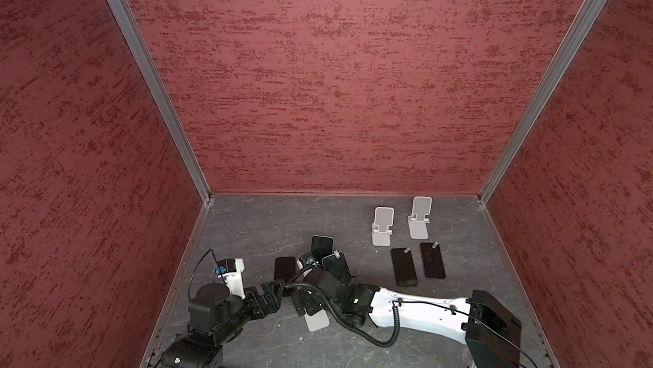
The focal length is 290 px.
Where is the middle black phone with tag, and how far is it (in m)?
(405, 271), 1.003 m
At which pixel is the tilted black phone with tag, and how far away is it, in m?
(335, 264), 0.869 m
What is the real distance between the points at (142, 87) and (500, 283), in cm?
129.2
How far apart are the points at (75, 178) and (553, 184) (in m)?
1.261
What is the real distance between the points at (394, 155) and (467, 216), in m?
0.392
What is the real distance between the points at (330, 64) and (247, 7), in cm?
25.1
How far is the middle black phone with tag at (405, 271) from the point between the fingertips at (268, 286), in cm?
49.6
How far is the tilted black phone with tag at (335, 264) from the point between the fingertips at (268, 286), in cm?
22.3
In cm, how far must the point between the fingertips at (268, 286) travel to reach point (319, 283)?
18.8
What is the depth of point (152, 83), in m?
0.879
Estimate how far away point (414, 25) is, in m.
0.773
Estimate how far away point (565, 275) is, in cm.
83.9
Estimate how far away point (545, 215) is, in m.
0.917
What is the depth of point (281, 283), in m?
0.693
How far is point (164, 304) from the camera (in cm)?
97.8
